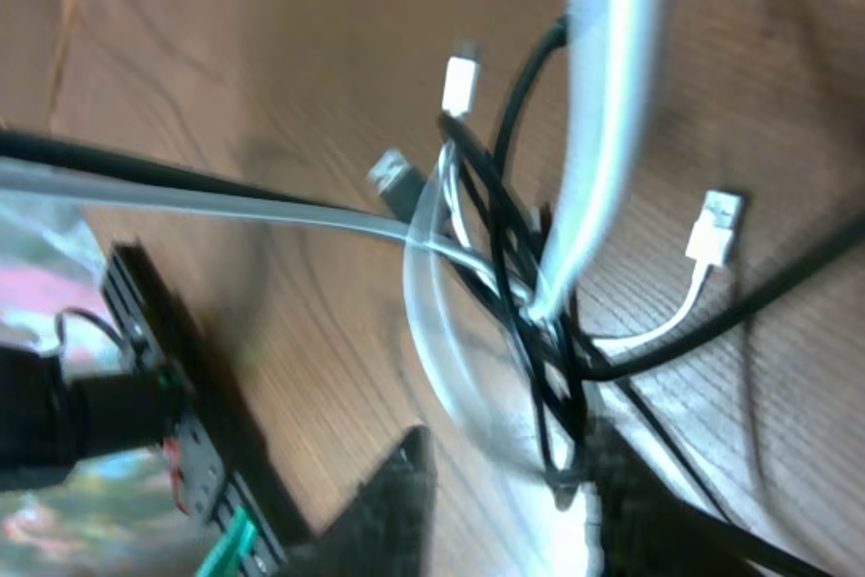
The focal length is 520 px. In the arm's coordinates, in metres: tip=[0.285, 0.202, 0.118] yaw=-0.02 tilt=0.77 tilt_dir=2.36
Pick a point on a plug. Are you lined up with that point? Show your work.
Plug: at (715, 231)
Where the gripper would land, going straight down: (690, 399)
Offset right in the image ~ 0.012 m
Offset up in the image ~ 0.063 m
Image right, in the arm's axes = (cos(yaw), sin(yaw)) = (cos(-0.02), sin(-0.02)) = (1.000, -0.020)
Image up, in the arm's axes = (-sin(yaw), cos(yaw)) = (0.020, 1.000)
Move = offset right * image right + offset up * image up = 0.012 * (1.000, -0.020) + 0.063 * (0.020, 1.000) = (0.013, 0.063) m
Goal = tip + move = (0.285, 0.202) + (0.013, 0.063) = (0.298, 0.265) m
Length of the move = sqrt(0.013**2 + 0.063**2) = 0.064 m
Lined up (within 0.02 m)? 0.064 >= 0.02, so no
